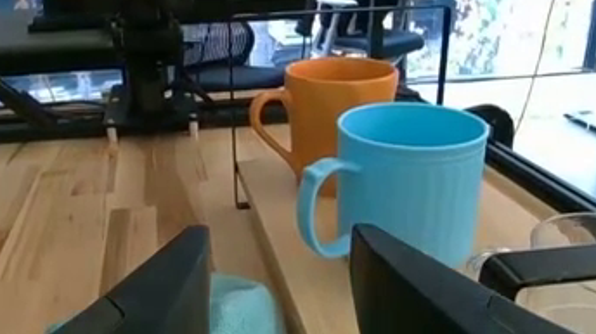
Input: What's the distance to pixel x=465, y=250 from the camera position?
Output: About 352 millimeters.
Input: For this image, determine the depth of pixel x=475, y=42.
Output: About 4063 millimeters.
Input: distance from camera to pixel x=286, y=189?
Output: About 549 millimeters.
